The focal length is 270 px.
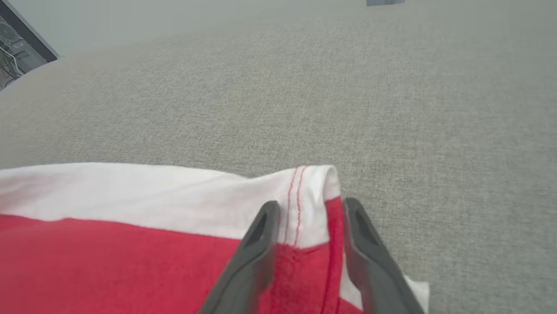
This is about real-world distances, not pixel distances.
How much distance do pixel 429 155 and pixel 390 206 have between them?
0.110ft

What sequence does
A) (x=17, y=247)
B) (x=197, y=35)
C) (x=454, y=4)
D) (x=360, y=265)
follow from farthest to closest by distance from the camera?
(x=197, y=35), (x=454, y=4), (x=17, y=247), (x=360, y=265)

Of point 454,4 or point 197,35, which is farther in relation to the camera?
point 197,35

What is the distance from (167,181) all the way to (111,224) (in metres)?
0.04

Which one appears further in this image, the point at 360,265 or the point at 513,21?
the point at 513,21

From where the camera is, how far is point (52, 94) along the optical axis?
0.34 m

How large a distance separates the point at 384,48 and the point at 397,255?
153 mm

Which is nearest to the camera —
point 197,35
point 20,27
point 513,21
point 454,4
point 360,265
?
point 360,265

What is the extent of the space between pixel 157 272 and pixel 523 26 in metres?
0.26

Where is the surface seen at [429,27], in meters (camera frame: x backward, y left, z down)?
(-0.199, -0.111, -0.096)

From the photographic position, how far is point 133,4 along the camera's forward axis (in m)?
0.70

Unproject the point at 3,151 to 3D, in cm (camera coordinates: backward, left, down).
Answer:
(-27.4, 25.8, -0.5)

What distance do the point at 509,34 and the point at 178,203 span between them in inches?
8.92

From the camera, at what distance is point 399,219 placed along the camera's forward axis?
4.20 inches

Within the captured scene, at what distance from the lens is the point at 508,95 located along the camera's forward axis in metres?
0.13

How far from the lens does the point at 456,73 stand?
0.505 ft

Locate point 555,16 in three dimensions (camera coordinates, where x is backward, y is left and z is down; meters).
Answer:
(-0.169, -0.187, -0.097)

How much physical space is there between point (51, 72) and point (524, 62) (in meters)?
0.54

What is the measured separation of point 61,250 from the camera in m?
0.15

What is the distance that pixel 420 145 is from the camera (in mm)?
128

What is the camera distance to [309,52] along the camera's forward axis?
220 millimetres

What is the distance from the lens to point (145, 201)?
0.15 metres
